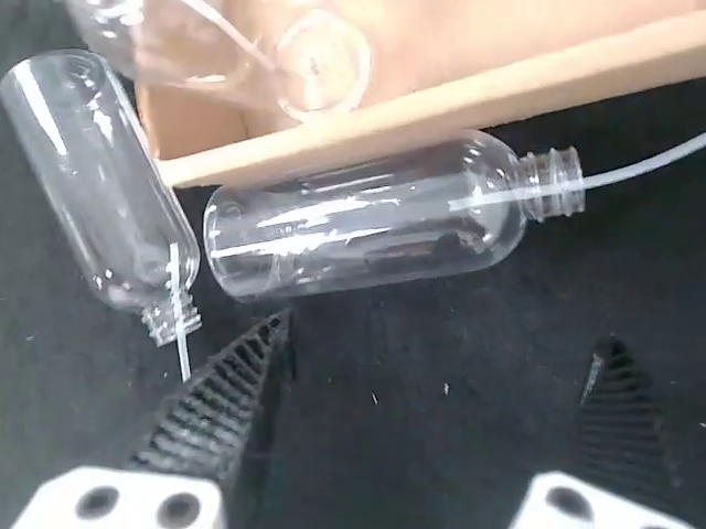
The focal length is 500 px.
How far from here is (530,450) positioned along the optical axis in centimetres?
17.6

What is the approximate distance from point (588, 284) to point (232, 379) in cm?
11.8

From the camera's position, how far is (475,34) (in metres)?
0.165

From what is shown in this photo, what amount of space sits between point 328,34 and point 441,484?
0.570 ft

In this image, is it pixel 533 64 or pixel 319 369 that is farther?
pixel 319 369

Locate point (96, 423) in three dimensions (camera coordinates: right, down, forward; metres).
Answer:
(-0.131, 0.086, 0.264)

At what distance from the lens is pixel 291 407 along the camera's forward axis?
212 mm

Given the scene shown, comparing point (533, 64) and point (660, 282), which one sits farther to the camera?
point (660, 282)

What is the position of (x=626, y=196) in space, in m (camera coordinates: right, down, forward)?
(0.086, -0.019, 0.154)

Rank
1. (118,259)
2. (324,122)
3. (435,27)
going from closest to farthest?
(324,122) → (435,27) → (118,259)

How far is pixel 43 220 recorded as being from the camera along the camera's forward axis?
0.260 metres

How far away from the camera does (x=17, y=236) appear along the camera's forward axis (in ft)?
0.887

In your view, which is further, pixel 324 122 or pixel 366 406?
pixel 366 406

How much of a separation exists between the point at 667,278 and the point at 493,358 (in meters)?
0.059

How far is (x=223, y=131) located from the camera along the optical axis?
0.602 ft

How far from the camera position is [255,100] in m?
0.193

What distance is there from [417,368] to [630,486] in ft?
0.368

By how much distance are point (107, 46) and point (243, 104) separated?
0.090 metres

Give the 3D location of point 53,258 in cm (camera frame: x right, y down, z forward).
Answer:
(-15.2, -0.1, 26.1)

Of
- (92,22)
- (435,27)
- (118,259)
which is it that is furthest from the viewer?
(118,259)

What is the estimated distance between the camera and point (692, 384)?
0.154 metres

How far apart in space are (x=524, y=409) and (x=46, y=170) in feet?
0.672

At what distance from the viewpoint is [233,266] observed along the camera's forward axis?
0.595 ft
